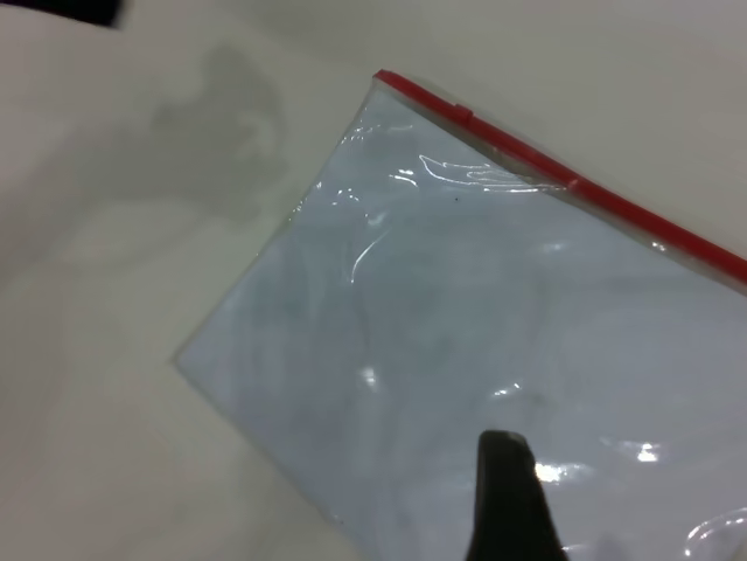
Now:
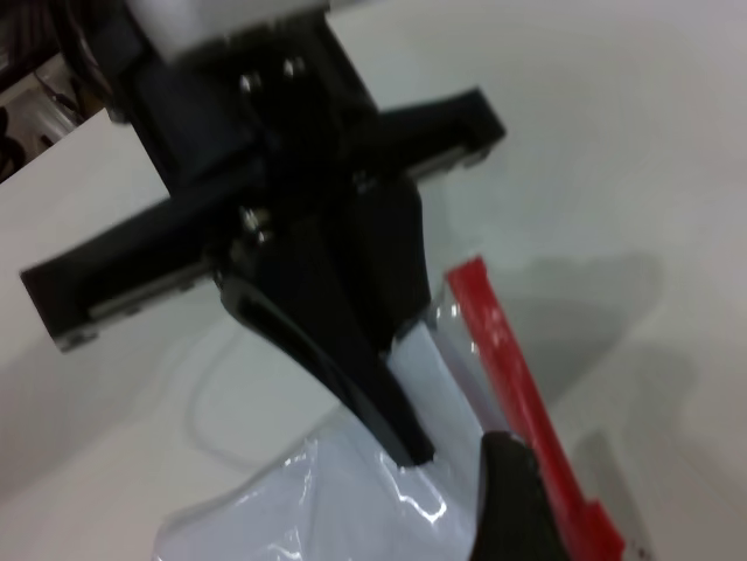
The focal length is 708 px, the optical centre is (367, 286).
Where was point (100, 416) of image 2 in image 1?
[50, 313]
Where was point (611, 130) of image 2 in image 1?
[362, 37]
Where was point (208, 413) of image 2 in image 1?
[142, 282]
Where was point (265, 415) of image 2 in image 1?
[188, 270]
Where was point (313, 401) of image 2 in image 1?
[219, 251]
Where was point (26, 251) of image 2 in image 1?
out of view
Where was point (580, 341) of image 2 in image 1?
[377, 169]
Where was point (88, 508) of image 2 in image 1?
[72, 370]
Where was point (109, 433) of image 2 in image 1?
[63, 320]
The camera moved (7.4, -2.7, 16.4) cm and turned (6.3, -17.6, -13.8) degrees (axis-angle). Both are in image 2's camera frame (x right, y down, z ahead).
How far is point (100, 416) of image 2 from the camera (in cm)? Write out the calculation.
Same point in image 1: (50, 313)
Lens distortion: small
Without the rotation = (50, 313) rotated by (-6.3, 17.6, 13.8) degrees = (277, 340)
Shift in x = 277 - 100 = 177 px
Pixels from centre = 277 - 367 = -90 px
Depth = (focal length * move right - pixels from centre * move ahead) / shift = (708 * 7.4 - (-90) * 16.4) / 177 = (5239.2 - (-1476)) / 177 = 6715.2 / 177 = 37.9 cm
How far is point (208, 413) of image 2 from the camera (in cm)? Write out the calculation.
Same point in image 1: (142, 282)
Lens distortion: small
Without the rotation = (142, 282) rotated by (-6.3, 17.6, 13.8) degrees = (362, 333)
Shift in x = 362 - 208 = 154 px
Pixels from centre = 362 - 367 = -5 px
Depth = (focal length * move right - pixels from centre * move ahead) / shift = (708 * 7.4 - (-5) * 16.4) / 154 = (5239.2 - (-82)) / 154 = 5321.2 / 154 = 34.6 cm
